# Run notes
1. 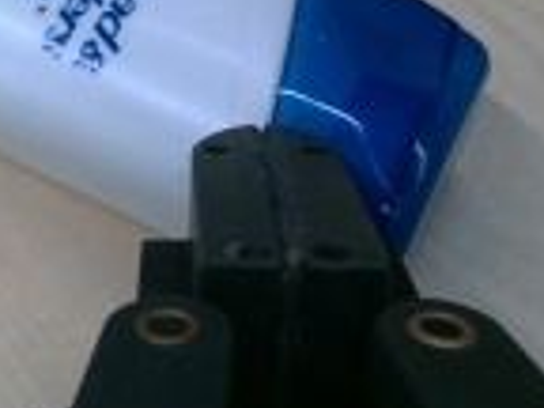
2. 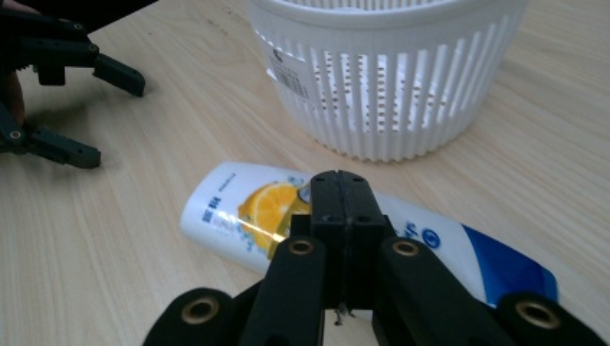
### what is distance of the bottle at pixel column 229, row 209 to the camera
15.9 centimetres

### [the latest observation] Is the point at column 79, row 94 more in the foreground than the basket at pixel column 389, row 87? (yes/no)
no

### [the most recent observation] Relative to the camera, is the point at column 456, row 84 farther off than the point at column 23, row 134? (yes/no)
no

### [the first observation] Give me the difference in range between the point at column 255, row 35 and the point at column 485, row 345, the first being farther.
4.6 centimetres

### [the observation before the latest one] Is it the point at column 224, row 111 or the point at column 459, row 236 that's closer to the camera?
the point at column 224, row 111

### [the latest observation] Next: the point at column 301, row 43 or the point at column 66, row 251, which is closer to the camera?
the point at column 301, row 43

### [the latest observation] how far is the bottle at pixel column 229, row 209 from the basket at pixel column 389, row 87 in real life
9.8 centimetres

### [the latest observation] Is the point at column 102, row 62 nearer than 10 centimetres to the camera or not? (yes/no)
no

